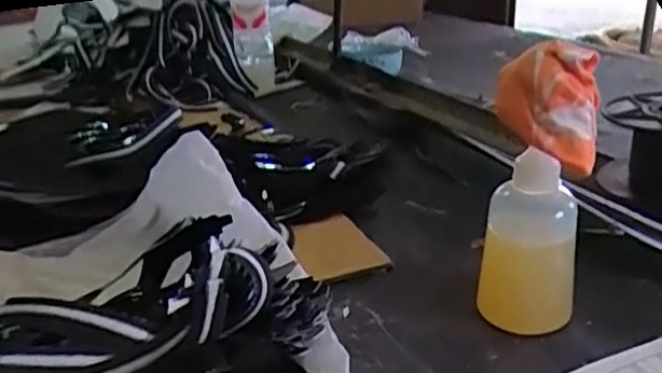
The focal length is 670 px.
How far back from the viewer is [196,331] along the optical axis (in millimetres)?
379

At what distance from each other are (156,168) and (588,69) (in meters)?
0.32

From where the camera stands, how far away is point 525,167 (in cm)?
43.8

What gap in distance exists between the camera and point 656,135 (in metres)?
0.49

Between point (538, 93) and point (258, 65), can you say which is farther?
point (258, 65)

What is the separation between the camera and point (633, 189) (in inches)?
20.52

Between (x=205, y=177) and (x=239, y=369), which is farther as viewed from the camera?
(x=205, y=177)

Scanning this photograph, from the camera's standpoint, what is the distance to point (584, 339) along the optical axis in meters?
0.45

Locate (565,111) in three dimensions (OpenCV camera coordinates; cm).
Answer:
(13.5, -4.3, 38.3)

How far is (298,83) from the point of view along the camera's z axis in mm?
1144

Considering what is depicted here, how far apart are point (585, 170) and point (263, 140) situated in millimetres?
454

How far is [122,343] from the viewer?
38.4 cm

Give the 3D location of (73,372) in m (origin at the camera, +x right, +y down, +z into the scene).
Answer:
(-0.143, 0.103, 0.372)

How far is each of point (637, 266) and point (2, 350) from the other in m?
0.45

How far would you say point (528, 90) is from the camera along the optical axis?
39.4 cm

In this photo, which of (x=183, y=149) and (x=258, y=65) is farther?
(x=258, y=65)

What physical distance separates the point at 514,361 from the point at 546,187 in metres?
0.11

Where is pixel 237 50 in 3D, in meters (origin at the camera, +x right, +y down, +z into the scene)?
(-0.143, -0.210, 1.027)

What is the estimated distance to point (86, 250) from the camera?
1.918 feet

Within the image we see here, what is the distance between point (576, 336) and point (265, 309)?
0.697 feet

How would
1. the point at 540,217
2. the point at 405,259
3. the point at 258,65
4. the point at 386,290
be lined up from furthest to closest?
the point at 258,65 > the point at 405,259 > the point at 386,290 > the point at 540,217

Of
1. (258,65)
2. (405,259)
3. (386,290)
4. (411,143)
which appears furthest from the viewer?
(258,65)

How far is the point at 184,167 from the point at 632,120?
34.2 centimetres
